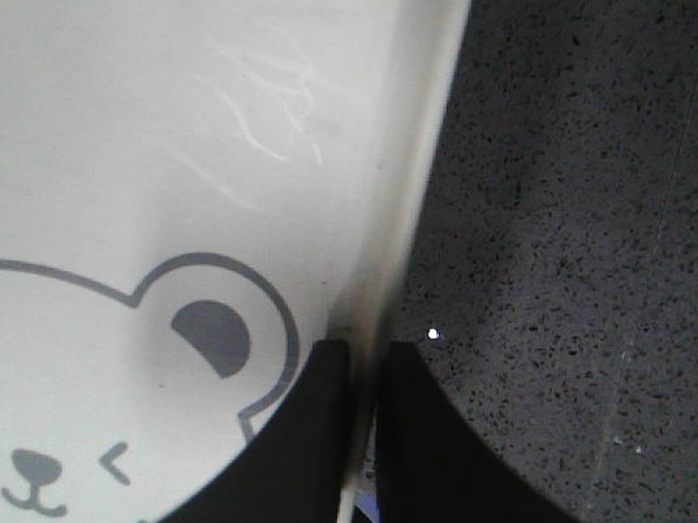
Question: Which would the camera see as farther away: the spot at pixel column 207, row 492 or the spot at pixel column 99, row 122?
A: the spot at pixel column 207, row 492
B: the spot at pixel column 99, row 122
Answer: B: the spot at pixel column 99, row 122

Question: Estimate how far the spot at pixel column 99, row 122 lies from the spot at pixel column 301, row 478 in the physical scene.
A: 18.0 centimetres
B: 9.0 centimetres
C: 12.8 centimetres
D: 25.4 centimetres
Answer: B: 9.0 centimetres

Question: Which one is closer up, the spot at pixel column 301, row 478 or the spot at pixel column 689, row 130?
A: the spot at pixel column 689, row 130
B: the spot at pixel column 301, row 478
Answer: B: the spot at pixel column 301, row 478

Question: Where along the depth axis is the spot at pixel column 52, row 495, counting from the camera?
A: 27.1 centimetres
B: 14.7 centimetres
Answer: B: 14.7 centimetres

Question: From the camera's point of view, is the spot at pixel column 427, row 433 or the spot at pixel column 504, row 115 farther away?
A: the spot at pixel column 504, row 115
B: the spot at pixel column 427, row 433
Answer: A: the spot at pixel column 504, row 115

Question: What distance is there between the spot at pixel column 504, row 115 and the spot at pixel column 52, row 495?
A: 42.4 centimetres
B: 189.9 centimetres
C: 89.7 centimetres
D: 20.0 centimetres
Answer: D: 20.0 centimetres

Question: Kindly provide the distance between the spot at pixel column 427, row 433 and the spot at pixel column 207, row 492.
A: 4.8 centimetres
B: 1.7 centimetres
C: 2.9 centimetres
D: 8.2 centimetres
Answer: C: 2.9 centimetres

